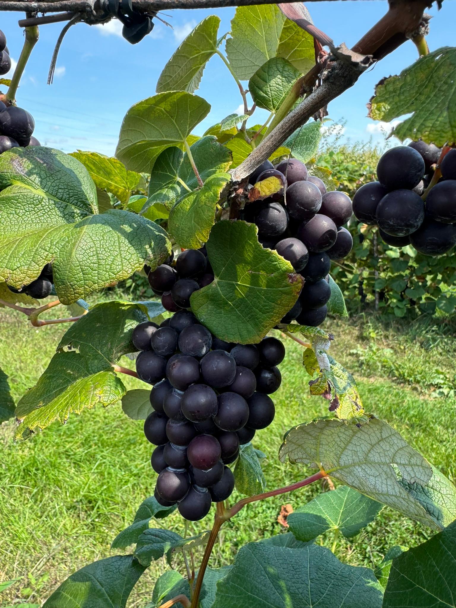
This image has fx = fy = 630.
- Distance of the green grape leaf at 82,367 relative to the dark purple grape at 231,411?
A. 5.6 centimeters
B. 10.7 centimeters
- B
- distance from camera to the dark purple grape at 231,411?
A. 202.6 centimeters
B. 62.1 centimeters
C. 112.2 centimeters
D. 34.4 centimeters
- D
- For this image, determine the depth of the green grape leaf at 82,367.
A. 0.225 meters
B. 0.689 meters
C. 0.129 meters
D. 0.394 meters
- D
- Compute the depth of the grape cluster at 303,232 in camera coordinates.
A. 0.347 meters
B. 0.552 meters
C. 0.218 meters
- A
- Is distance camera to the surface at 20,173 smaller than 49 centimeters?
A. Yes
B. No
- A
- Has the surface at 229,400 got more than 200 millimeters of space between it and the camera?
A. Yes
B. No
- A
